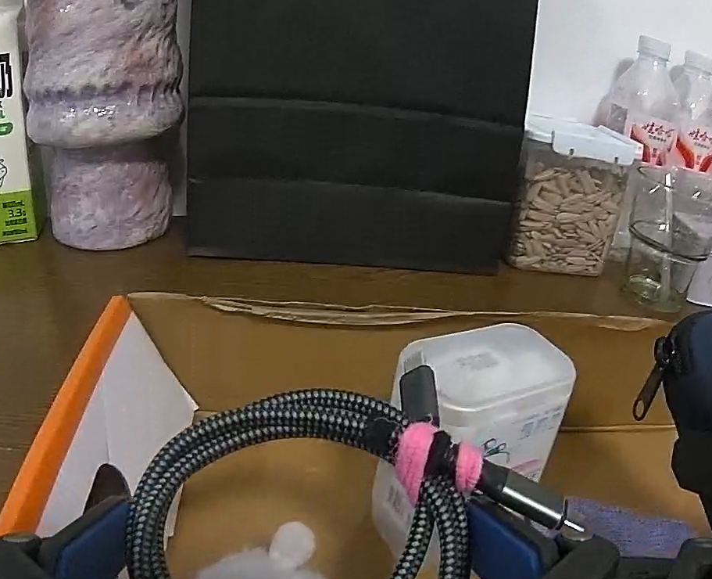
Operator: For point [256, 46] and the purple cloth at [634, 526], whose distance to the camera is larger?
Robot: point [256, 46]
Operator: What is the true 3D distance from the white plastic container at [493, 378] to the pink strap at [413, 461]?
Robot: 6.3cm
Operator: Tell me the distance between the camera and the purple vase at [106, 104].
Robot: 40.0cm
Operator: Need the closer of the seed container at [567, 206] and the open cardboard box at [384, 315] to the camera.
Robot: the open cardboard box
Operator: Which of these is closer to the viewer: the black paper bag at [360, 65] or the pink strap at [413, 461]?
Robot: the pink strap
Operator: How far is the white plastic container at [493, 378] from where the picture was taken?
Robot: 19.8cm
Operator: Check whether the distance from the camera to point [351, 152] is below 19cm.
Robot: no
